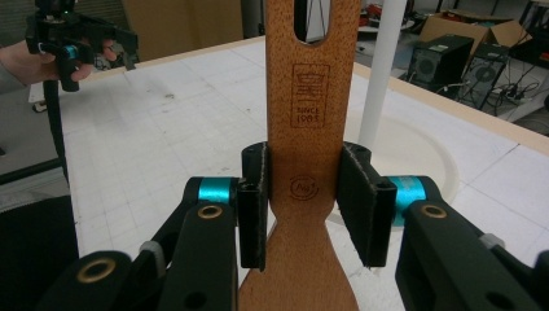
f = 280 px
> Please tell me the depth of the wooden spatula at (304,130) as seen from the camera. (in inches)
3.6 in
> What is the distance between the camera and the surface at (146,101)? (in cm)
49.2 cm
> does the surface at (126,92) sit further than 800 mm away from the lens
no
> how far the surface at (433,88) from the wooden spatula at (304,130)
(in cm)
182.0 cm
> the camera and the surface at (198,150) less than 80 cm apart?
yes
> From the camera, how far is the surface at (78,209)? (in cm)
29.8 cm
